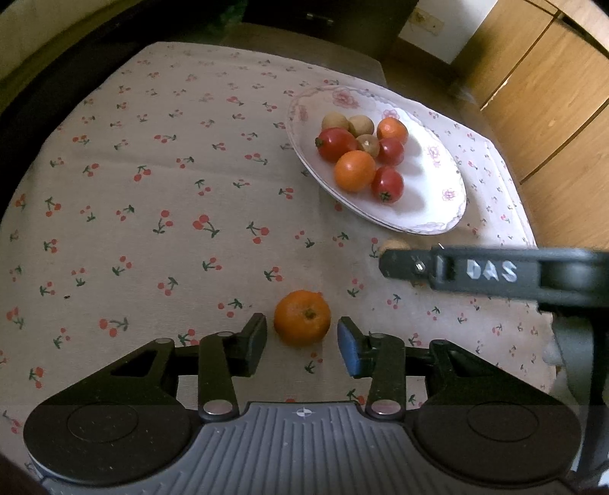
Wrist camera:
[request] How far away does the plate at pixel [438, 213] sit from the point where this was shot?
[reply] 0.237 m
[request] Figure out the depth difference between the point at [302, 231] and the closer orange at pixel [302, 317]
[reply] 0.051 m
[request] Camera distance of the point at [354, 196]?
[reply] 0.226 m
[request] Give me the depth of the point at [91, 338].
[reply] 0.130 m
